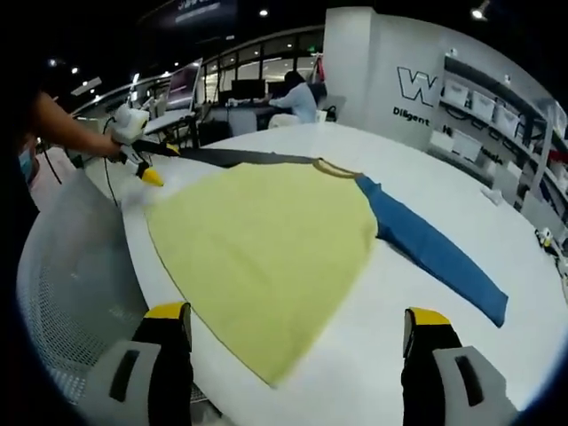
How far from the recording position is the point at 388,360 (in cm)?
13.1

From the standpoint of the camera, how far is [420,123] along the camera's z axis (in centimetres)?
181.8

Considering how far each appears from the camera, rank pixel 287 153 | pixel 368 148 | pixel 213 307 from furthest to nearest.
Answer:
pixel 368 148, pixel 287 153, pixel 213 307

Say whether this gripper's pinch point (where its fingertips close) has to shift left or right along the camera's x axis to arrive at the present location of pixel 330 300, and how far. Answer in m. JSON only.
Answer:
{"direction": "right", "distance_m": 0.028}

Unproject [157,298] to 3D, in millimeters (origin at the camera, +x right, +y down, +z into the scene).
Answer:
(-164, 92, 167)

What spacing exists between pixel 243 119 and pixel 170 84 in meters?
1.575

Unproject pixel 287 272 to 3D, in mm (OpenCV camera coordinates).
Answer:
(-8, 59, 217)

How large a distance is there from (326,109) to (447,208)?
7.337ft

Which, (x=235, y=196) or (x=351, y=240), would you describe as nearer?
(x=351, y=240)

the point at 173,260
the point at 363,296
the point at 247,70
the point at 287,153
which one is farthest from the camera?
the point at 247,70

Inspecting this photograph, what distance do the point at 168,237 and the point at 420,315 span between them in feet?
1.039

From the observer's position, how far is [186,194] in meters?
0.337

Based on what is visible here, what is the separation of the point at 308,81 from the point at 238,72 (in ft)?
9.800

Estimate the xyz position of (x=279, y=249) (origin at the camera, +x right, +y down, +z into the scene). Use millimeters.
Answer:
(-20, 36, 243)

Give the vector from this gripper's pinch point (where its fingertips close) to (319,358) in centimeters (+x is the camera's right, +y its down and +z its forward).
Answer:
(1.1, 7.1, 1.2)

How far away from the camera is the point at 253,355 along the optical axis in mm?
138

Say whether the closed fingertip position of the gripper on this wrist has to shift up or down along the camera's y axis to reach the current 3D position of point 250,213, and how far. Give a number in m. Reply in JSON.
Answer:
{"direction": "up", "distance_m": 0.069}

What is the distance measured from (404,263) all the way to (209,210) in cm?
32.0

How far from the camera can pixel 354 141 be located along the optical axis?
72.7 centimetres

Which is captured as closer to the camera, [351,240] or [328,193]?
[351,240]

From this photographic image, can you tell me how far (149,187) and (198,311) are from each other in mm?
381

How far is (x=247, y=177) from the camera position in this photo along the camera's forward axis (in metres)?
0.391

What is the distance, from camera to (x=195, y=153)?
0.536 meters

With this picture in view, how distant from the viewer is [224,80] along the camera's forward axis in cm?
399.1

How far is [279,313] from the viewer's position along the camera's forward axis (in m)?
0.175

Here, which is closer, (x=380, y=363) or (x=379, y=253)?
(x=380, y=363)

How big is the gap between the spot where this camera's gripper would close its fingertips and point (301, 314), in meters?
0.062
